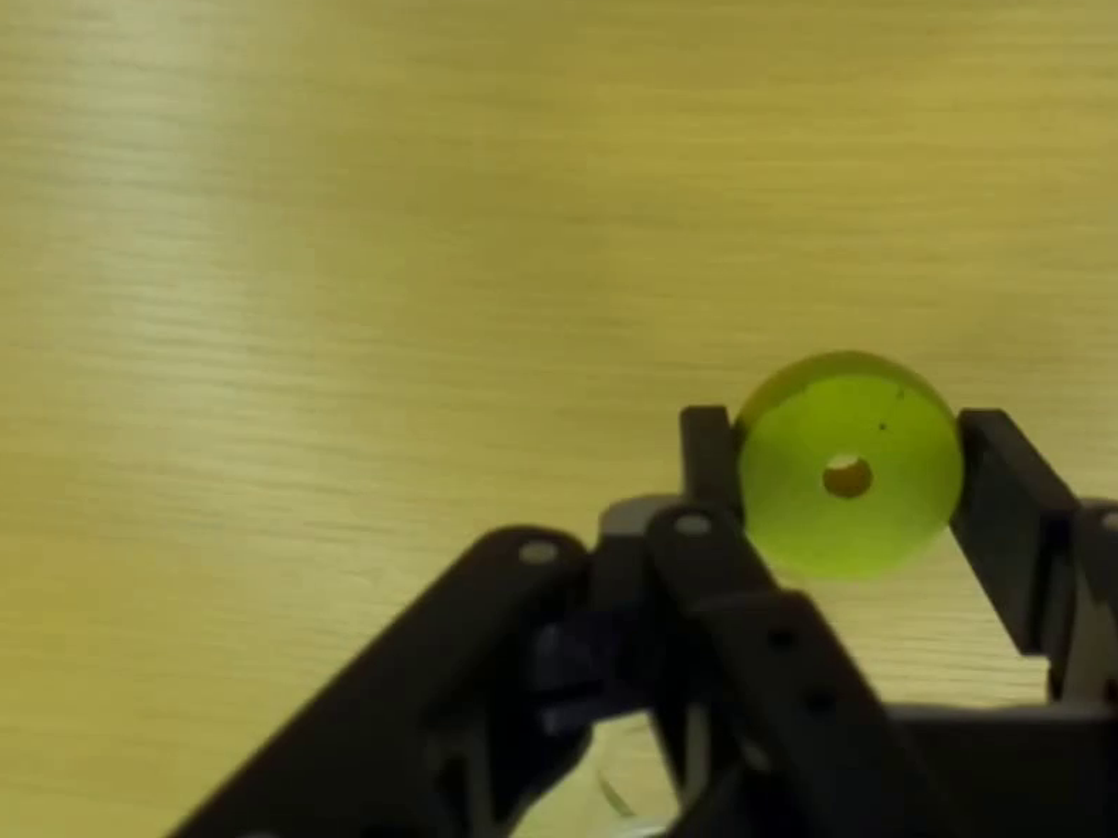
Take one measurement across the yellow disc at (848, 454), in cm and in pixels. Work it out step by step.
True span ≈ 3.6 cm
Endpoints: (837, 352), (863, 579)
Span in pixels = √((863 − 837)² + (579 − 352)²) = 228 px
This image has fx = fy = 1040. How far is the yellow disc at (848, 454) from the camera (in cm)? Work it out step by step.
Depth = focal length × true span ÷ span in pixels = 1040 × 3.6 ÷ 228 = 16.4 cm
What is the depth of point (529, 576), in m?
0.113
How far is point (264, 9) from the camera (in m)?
0.260
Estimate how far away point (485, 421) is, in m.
0.297
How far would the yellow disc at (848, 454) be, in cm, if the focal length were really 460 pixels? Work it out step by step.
Depth = focal length × true span ÷ span in pixels = 460 × 3.6 ÷ 228 = 7.3 cm
